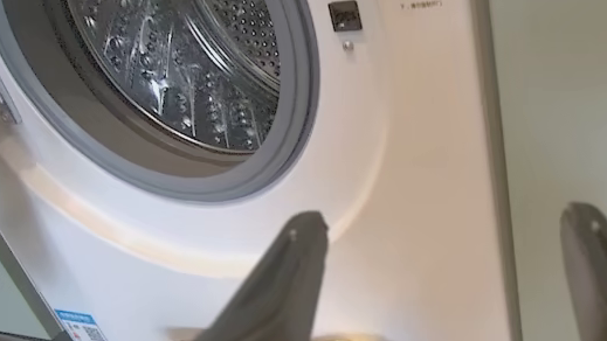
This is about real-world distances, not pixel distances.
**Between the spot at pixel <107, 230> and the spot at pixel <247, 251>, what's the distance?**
6 inches

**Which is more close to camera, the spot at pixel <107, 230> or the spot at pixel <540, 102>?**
the spot at pixel <540, 102>

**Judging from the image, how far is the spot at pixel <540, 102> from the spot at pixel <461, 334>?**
10 inches

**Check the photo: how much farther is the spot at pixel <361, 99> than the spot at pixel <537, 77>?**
4 inches

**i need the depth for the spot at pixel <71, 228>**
27 inches

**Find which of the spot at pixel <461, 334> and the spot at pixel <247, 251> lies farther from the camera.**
the spot at pixel <247, 251>

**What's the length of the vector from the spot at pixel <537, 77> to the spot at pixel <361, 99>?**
6 inches

